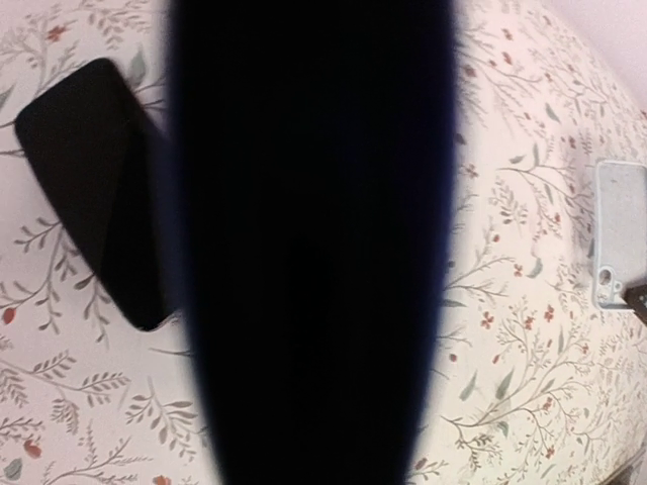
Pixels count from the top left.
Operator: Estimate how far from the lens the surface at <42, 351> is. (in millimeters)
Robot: Depth: 136 mm.
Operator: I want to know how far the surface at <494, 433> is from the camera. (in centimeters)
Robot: That's 23.7 cm.
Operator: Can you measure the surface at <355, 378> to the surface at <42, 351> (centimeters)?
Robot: Close to 18.4 cm.
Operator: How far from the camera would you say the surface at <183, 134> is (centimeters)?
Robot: About 17.1 cm.
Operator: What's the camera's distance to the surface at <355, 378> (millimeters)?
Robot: 201 mm, roughly.
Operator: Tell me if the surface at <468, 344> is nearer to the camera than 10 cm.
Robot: nope
